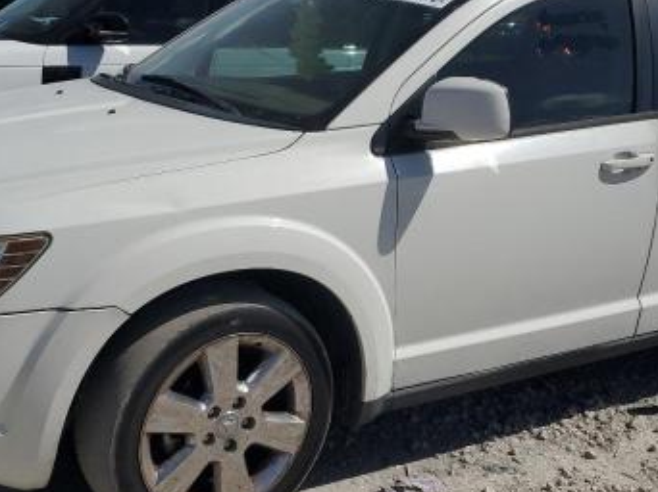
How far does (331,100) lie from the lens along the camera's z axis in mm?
3336

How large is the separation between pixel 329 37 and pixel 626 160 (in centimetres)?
115

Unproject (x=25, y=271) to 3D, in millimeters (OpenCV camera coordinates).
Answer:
(-776, 66, 2721)

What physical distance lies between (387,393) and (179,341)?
81cm

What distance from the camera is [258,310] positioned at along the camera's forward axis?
3.02 meters

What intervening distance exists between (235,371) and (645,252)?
5.61ft

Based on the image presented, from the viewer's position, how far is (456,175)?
3.34m

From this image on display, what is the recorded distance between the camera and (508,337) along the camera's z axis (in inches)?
143

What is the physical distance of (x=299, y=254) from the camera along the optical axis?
3.06 metres

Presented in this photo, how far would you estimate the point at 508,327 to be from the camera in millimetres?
3615

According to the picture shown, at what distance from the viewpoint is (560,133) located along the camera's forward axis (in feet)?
11.9

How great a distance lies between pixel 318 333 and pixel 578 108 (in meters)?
1.27

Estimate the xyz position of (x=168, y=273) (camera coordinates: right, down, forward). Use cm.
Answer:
(-43, 8, 286)

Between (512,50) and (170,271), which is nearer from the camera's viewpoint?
(170,271)

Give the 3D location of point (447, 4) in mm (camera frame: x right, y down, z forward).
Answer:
(400, -816, 3536)

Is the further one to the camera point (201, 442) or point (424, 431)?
point (424, 431)

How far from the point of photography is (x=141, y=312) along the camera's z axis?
2.92 metres

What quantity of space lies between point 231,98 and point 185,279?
2.91 ft

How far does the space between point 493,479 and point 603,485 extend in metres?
0.39

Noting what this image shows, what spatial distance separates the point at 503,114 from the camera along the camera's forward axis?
316 centimetres

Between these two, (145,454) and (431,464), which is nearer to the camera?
(145,454)
